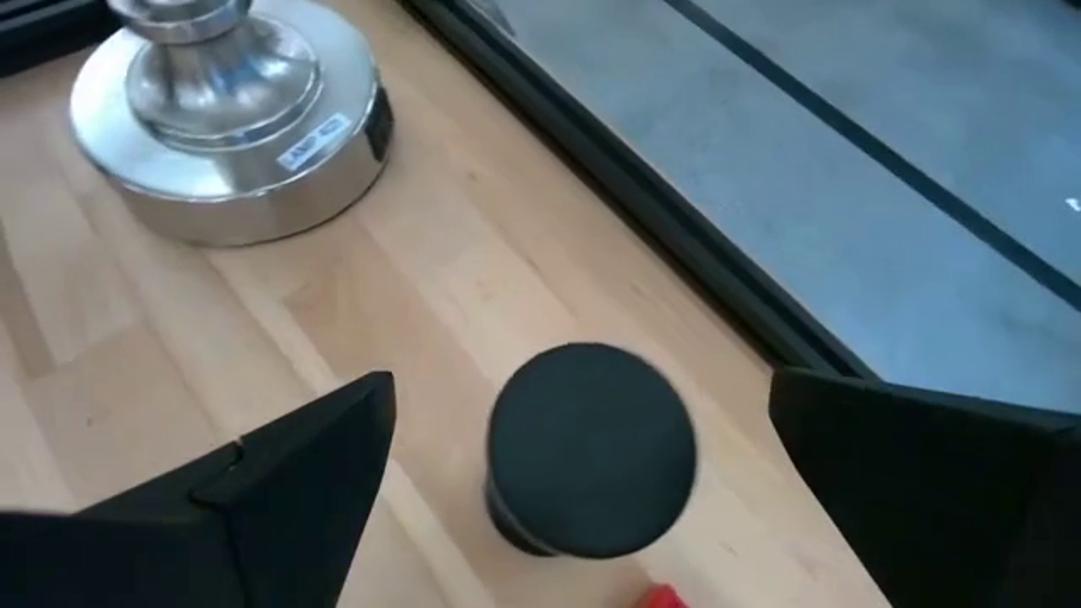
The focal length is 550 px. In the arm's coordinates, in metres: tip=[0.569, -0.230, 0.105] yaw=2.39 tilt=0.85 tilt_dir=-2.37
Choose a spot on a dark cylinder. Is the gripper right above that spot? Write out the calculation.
Dark cylinder: pixel (590, 448)
Going straight down, the gripper lands at: (582, 415)
Offset right in the image ≈ 0.001 m
Offset up in the image ≈ -0.007 m
Image right, in the arm's axes = (cos(yaw), sin(yaw)) = (cos(2.39), sin(2.39)) = (-0.731, 0.683)
Image up, in the arm's axes = (-sin(yaw), cos(yaw)) = (-0.683, -0.731)
Move = offset right × image right + offset up × image up = 0.001 × (-0.731, 0.683) + (-0.007) × (-0.683, -0.731) = (0.004, 0.006) m
New position = tip + move = (0.569, -0.230) + (0.004, 0.006) = (0.573, -0.224) m
Length of the move = √(0.004² + 0.006²) = 0.007 m
Lined up (within 0.02 m)? 0.007 < 0.02, so yes
